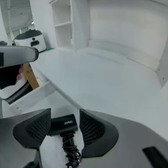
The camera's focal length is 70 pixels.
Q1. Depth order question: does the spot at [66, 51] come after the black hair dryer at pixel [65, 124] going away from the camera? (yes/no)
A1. yes

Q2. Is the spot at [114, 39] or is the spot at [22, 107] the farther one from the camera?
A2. the spot at [114, 39]

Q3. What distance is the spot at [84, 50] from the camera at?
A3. 0.565m

